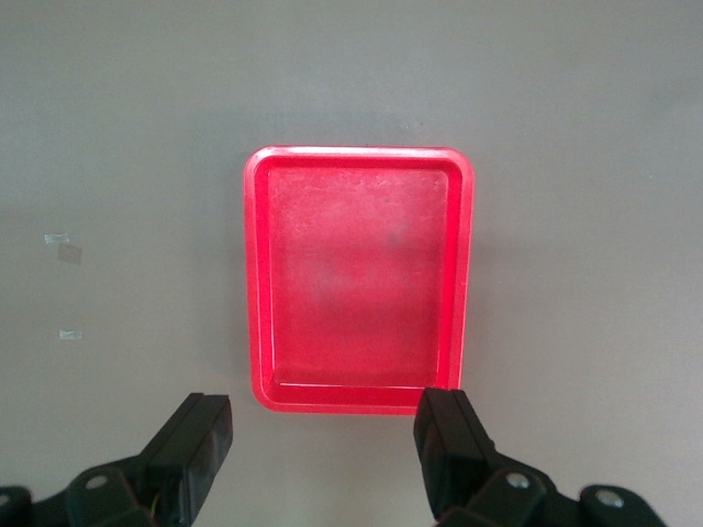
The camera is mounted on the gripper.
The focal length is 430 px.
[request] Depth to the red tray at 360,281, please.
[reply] 53.9 centimeters
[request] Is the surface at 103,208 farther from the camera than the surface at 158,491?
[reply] yes
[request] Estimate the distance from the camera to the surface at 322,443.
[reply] 58.9 centimeters
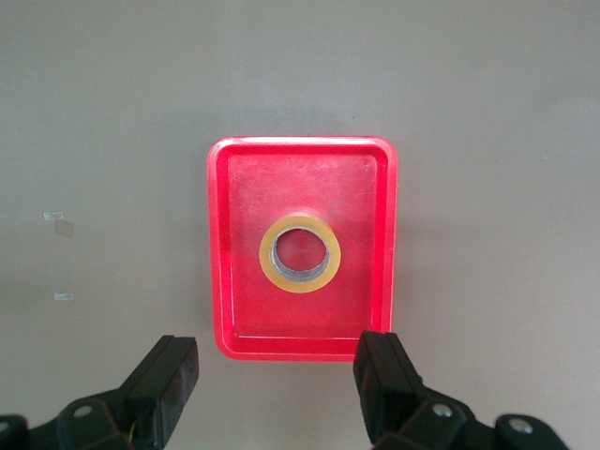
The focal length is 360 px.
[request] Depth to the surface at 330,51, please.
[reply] 50.5 centimeters
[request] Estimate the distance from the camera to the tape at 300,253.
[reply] 55.2 centimeters
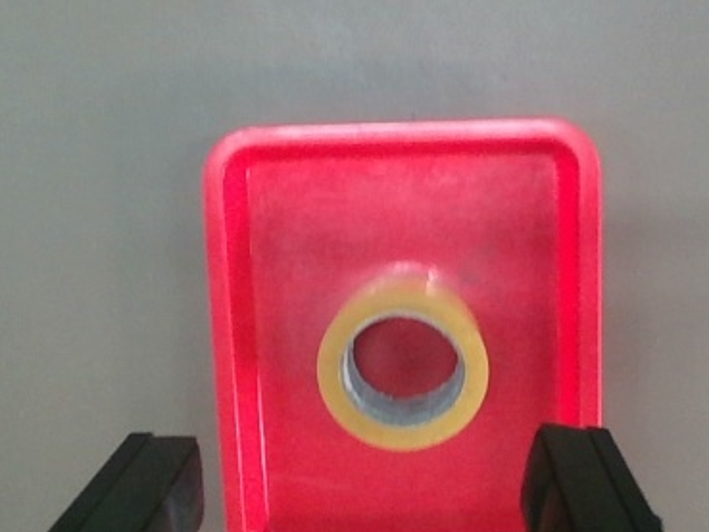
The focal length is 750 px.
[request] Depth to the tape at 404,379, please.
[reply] 54.7 centimeters
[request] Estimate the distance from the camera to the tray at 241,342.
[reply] 53.5 centimeters
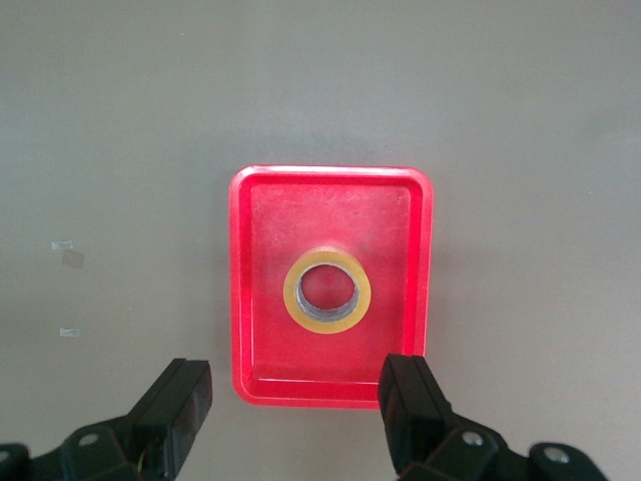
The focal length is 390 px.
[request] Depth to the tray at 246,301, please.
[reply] 54.1 centimeters
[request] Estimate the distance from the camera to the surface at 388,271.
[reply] 54.1 centimeters
